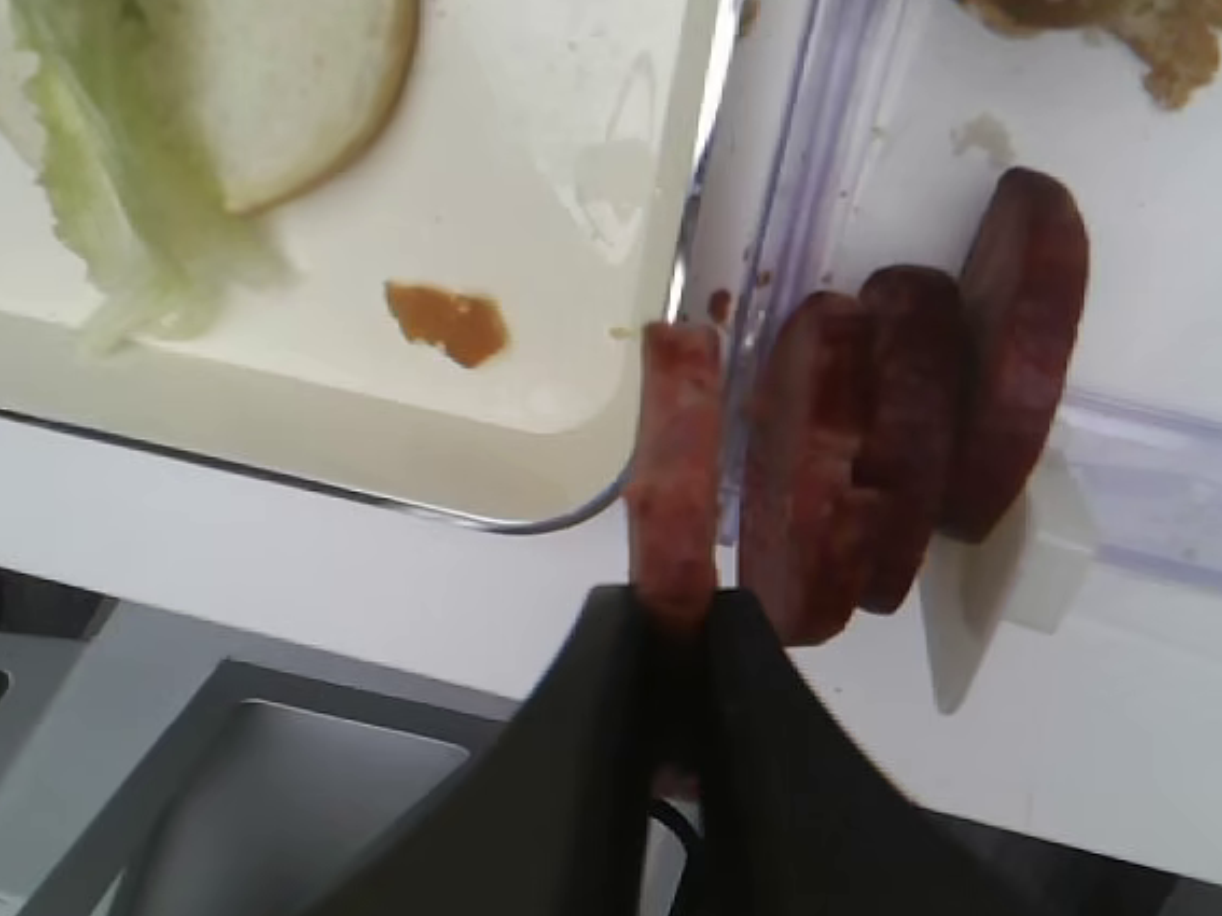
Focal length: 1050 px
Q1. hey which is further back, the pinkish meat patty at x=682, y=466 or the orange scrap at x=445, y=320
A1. the orange scrap

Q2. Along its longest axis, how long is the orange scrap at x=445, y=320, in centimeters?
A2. about 2.5 centimeters

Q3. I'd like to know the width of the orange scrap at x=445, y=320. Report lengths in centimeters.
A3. about 1.2 centimeters

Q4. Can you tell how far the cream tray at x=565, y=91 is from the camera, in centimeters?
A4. about 19.2 centimeters

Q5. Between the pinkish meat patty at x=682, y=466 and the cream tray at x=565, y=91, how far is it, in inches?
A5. about 4.0 inches

